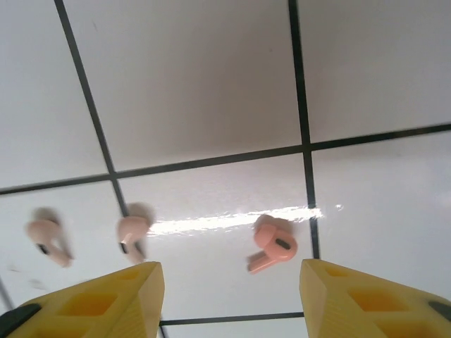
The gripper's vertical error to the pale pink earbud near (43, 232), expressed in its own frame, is 2.5 centimetres down.
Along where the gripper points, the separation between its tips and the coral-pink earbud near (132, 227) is 4.9 centimetres.
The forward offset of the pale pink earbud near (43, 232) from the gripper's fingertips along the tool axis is 5.3 centimetres.
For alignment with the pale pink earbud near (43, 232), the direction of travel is left.
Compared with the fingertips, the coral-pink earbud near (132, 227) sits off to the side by 5.1 centimetres left.
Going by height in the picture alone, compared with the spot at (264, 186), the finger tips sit lower.
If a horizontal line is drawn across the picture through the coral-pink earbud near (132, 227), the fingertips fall below it.
